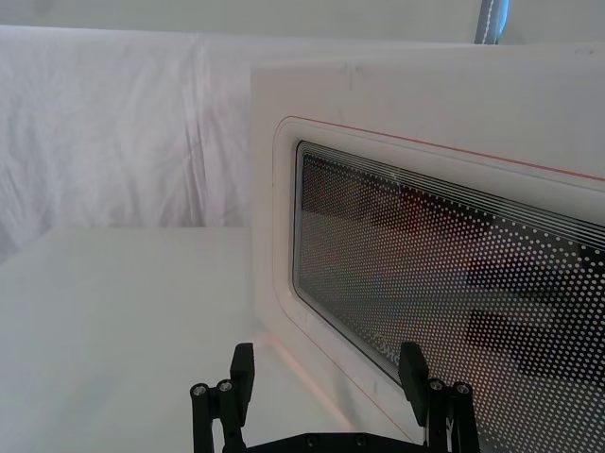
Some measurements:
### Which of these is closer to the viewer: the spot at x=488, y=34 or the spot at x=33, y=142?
The spot at x=33, y=142.

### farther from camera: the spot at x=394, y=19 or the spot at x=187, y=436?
The spot at x=394, y=19.

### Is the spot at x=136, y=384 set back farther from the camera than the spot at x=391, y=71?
Yes.

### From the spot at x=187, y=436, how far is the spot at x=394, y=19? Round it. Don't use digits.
Thirty-five inches.

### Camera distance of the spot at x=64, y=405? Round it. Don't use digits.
Twelve inches.

